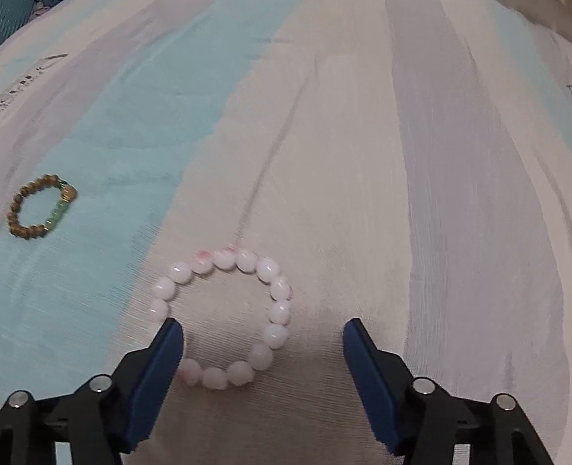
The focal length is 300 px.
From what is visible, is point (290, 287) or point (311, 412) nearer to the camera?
point (311, 412)

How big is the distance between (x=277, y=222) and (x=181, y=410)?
0.111 meters

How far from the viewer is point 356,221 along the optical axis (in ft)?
0.570

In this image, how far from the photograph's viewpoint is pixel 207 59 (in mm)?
278

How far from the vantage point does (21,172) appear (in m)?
0.187

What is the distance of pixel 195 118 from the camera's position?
0.221m

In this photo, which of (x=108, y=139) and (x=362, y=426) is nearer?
(x=362, y=426)

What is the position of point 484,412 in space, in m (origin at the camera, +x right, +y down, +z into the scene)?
(0.060, 0.051, 0.063)

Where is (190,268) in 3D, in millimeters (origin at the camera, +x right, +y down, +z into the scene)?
(-48, 18, 146)

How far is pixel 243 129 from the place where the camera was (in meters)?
0.214

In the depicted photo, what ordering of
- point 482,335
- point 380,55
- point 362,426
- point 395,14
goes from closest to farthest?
point 362,426 → point 482,335 → point 380,55 → point 395,14

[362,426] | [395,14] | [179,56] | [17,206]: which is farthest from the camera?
[395,14]

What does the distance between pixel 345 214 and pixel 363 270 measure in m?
0.037

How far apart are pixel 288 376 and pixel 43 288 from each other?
0.153 metres

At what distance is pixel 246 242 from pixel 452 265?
122 mm

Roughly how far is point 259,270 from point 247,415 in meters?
0.071

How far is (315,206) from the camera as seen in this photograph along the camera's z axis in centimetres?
17.7

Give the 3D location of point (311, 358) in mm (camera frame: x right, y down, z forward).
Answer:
(12, 58, 132)

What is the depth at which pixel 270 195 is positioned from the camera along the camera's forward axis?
0.591 ft

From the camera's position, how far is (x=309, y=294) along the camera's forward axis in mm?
148

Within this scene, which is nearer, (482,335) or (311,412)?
(311,412)

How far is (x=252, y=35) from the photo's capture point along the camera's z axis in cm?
31.5

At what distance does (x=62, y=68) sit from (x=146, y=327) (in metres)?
0.405
